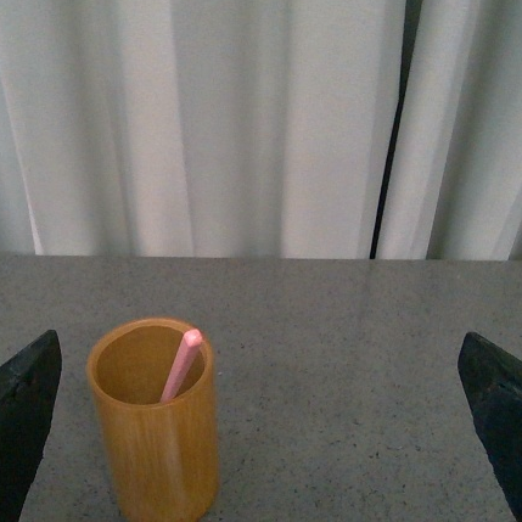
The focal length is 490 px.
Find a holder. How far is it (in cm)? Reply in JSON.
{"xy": [156, 437], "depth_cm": 28.0}
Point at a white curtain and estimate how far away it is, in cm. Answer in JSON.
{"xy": [187, 97], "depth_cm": 53.4}
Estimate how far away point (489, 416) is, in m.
0.090
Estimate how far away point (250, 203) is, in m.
0.622
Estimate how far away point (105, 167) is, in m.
0.619
